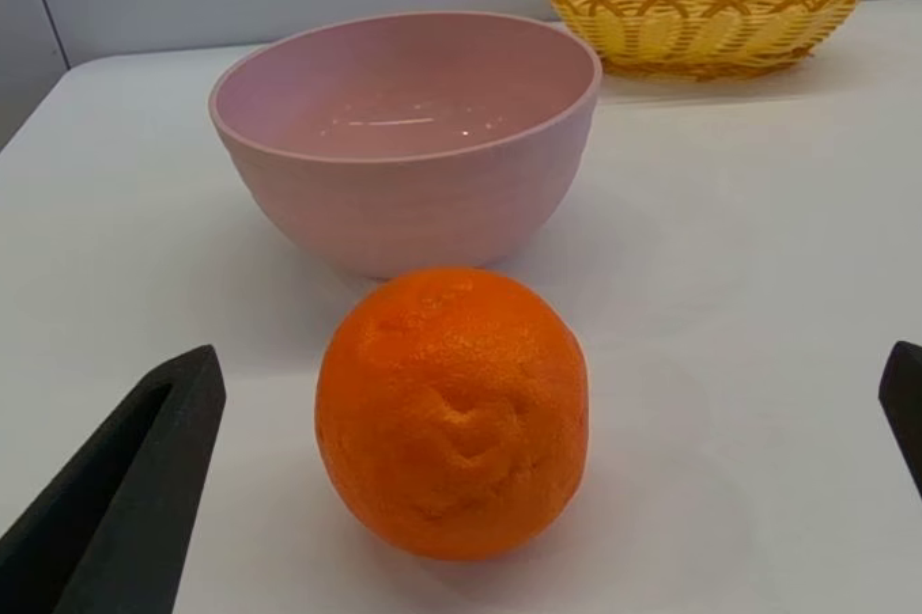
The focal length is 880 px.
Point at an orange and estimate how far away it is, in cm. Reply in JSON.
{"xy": [452, 381], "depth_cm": 20.9}
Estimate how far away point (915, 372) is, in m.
0.11
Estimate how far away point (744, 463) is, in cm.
27.5
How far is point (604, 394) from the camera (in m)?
0.30
